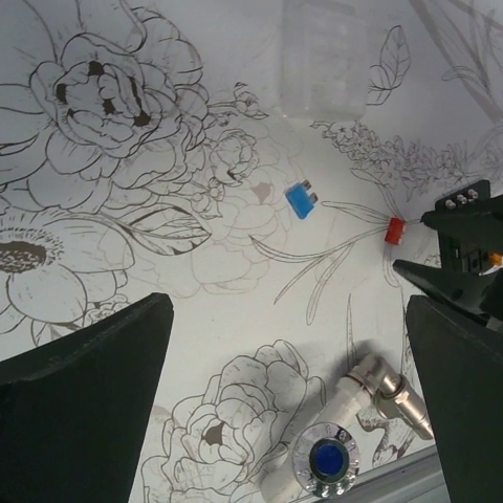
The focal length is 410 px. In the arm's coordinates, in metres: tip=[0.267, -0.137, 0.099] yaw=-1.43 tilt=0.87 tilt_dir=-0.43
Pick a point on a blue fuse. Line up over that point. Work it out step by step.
Blue fuse: at (303, 201)
Where the gripper would land: (188, 260)
Gap right in the image: about 0.074 m
Gap up in the image: about 0.030 m
Image right, in the arm's axes = (cos(yaw), sin(yaw)) = (cos(-1.43), sin(-1.43)) = (0.140, -0.990)
Image up, in the arm's axes = (-sin(yaw), cos(yaw)) = (0.990, 0.140)
Move = gap right * image right + gap up * image up = 0.074 * (0.140, -0.990) + 0.030 * (0.990, 0.140) = (0.040, -0.069) m
New position = tip + move = (0.267, -0.137) + (0.040, -0.069) = (0.307, -0.206) m
Distance to move = sqrt(0.040^2 + (-0.069)^2) = 0.080 m
Already lined up (within 0.02 m)? 0.080 >= 0.02, so no
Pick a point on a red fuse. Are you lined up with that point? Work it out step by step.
Red fuse: at (395, 227)
Where the gripper would land: (188, 260)
Gap right in the image: about 0.159 m
Gap up in the image: about 0.008 m
Image right, in the arm's axes = (cos(yaw), sin(yaw)) = (cos(-1.43), sin(-1.43)) = (0.140, -0.990)
Image up, in the arm's axes = (-sin(yaw), cos(yaw)) = (0.990, 0.140)
Move = gap right * image right + gap up * image up = 0.159 * (0.140, -0.990) + 0.008 * (0.990, 0.140) = (0.030, -0.156) m
New position = tip + move = (0.267, -0.137) + (0.030, -0.156) = (0.297, -0.293) m
Distance to move = sqrt(0.030^2 + (-0.156)^2) = 0.159 m
Lined up (within 0.02 m)? 0.159 >= 0.02, so no
